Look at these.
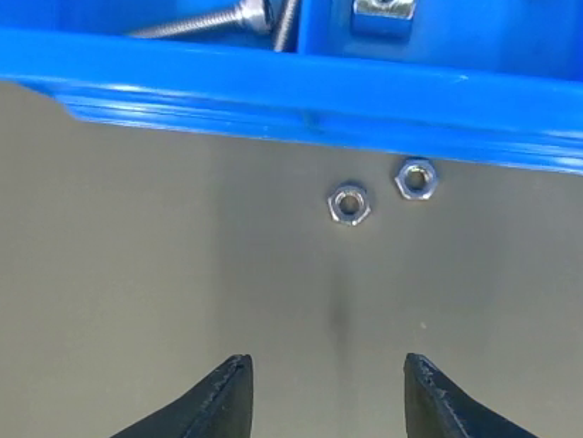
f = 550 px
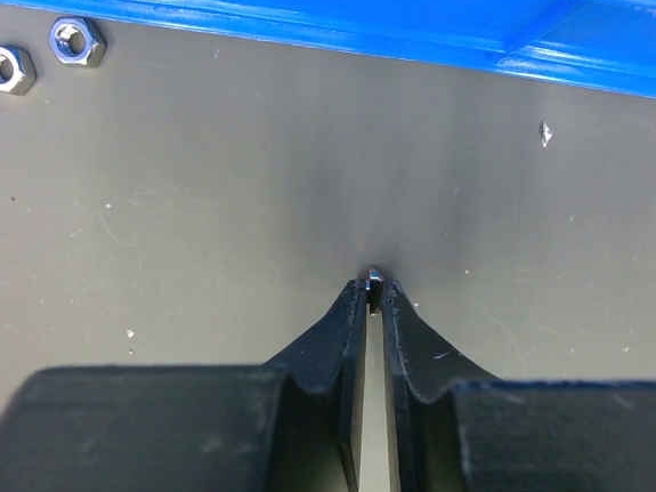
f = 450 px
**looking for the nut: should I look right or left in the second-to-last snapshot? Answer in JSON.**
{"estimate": "right"}

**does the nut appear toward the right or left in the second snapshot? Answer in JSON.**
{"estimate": "left"}

